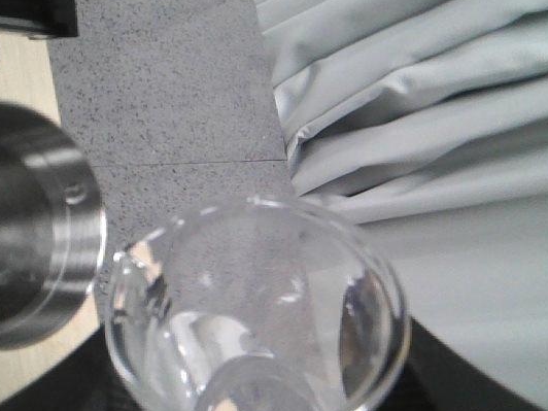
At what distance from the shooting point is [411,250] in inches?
21.87

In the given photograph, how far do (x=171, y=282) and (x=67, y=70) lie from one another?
243 millimetres

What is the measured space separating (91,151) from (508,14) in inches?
14.39

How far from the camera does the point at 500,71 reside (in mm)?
446

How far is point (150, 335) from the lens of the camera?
94 mm

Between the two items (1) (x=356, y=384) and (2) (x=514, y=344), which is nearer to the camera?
(1) (x=356, y=384)

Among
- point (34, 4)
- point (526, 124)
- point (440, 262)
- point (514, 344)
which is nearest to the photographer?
point (34, 4)

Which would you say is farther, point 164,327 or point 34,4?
point 34,4

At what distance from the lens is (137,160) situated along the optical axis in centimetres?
34.1

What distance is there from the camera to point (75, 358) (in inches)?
3.24

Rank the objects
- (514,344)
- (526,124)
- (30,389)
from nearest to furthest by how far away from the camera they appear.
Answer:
(30,389) → (526,124) → (514,344)

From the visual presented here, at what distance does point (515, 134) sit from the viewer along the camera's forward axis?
463mm

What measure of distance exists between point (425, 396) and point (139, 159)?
299 millimetres

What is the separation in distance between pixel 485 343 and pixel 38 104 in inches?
17.38

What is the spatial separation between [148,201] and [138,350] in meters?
0.267

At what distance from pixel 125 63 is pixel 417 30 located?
283mm

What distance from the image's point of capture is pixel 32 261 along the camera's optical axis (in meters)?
0.112

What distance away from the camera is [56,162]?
0.362 feet

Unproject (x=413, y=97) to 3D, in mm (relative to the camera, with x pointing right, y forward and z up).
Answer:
(133, 482, 103)

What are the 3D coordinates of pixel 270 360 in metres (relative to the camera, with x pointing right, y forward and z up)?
(-0.001, 0.121, -0.036)

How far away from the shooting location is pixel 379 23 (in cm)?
51.4

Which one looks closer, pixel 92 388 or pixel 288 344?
pixel 92 388

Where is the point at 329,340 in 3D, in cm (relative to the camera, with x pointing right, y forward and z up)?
(1.3, 12.0, -3.1)
